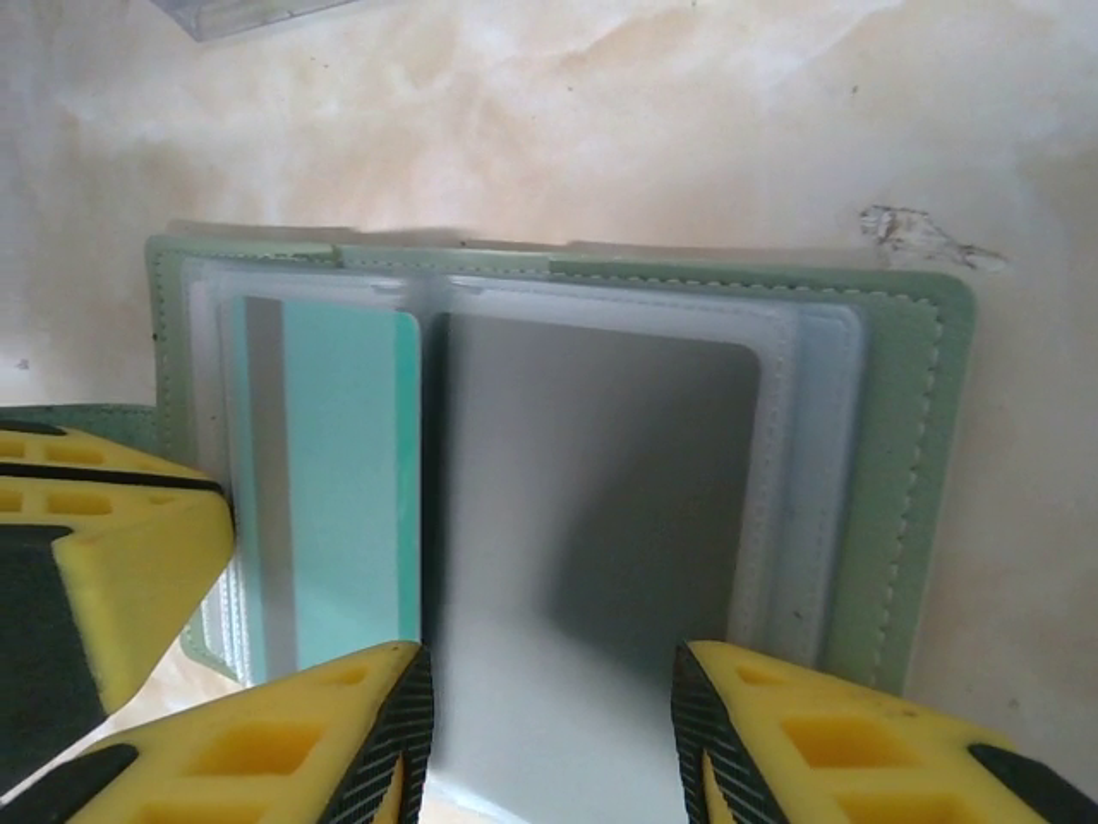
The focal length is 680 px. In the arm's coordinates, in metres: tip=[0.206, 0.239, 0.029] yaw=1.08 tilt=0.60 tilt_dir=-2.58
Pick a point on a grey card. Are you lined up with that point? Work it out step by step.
Grey card: pixel (584, 498)
Spot straight below the gripper: (604, 628)
Error right in the image: about -0.004 m
Error up in the image: about 0.020 m
Image right, in the arm's axes = (cos(yaw), sin(yaw)) = (cos(1.08), sin(1.08)) = (0.471, 0.882)
Image up, in the arm's axes = (-sin(yaw), cos(yaw)) = (-0.882, 0.471)
Move = error right * image right + error up * image up = -0.004 * (0.471, 0.882) + 0.020 * (-0.882, 0.471) = (-0.020, 0.006) m
Goal = tip + move = (0.206, 0.239) + (-0.020, 0.006) = (0.186, 0.245) m
Length of the move = sqrt((-0.020)^2 + 0.006^2) = 0.021 m
Lined up (within 0.02 m)? 0.021 >= 0.02, so no
